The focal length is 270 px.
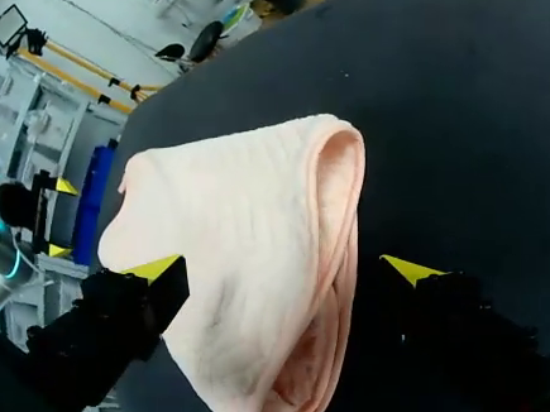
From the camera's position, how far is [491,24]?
9.4 cm

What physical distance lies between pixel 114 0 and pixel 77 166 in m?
1.468

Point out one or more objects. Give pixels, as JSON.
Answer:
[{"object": "towel", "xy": [254, 250]}]

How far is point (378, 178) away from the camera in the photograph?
140 mm

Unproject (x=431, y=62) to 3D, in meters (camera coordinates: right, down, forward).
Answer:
(0.096, -0.085, 0.125)

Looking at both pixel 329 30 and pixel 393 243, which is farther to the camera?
pixel 329 30

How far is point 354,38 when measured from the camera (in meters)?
0.173

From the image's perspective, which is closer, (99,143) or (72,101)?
(72,101)

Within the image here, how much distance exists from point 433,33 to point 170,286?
0.673ft

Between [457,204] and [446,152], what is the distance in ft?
0.091

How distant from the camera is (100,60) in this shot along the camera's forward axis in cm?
157.0

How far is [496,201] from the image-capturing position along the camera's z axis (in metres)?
0.091

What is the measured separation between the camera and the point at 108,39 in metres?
1.559

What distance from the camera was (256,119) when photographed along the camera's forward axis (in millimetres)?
235

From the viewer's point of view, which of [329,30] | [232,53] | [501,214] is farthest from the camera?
[232,53]

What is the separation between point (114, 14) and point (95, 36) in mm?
267

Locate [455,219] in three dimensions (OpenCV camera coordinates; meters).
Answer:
(0.084, 0.009, 0.105)

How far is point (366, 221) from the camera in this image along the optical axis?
14.0 cm
